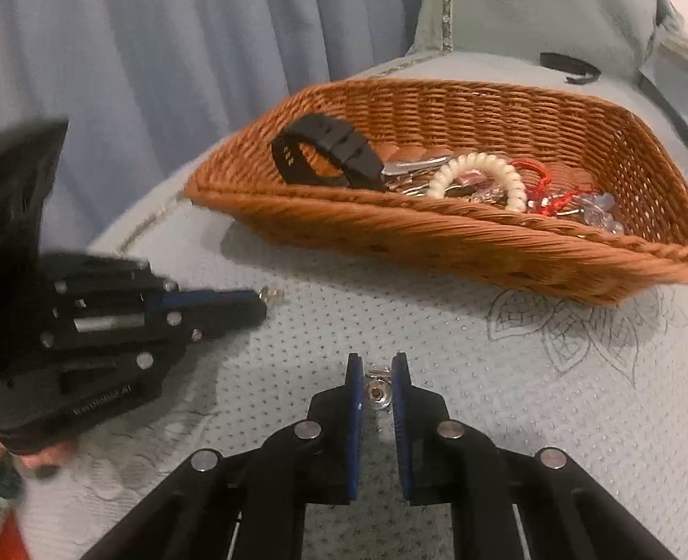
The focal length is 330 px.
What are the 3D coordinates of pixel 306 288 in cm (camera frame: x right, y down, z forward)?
(-2.1, 0.5, 18.7)

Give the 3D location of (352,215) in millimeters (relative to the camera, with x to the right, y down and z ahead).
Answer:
(3, -25, 127)

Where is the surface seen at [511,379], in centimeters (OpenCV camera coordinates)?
(7.1, 4.3, 12.4)

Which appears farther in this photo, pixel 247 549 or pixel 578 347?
pixel 578 347

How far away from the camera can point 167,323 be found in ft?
0.431

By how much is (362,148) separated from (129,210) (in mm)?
384

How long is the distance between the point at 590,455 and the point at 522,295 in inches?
3.46

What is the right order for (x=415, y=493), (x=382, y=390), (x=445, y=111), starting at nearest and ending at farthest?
(x=415, y=493)
(x=382, y=390)
(x=445, y=111)

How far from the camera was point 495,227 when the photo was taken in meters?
0.104

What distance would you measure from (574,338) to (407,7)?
1.223 metres

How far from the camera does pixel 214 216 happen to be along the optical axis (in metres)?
0.271

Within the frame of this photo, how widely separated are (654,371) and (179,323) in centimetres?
22.5

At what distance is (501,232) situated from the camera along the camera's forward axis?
103 mm

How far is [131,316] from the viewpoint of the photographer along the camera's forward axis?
153 millimetres

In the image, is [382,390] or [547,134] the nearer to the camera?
[382,390]

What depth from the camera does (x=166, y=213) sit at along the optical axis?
12.21 inches

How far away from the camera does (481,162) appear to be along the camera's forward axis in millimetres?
161

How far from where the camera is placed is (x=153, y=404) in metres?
0.153

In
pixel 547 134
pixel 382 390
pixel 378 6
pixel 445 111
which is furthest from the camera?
pixel 378 6

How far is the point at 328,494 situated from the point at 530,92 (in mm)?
278

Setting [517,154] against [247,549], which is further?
[517,154]

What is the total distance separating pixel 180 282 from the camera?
0.218m

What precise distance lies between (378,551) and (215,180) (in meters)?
0.216
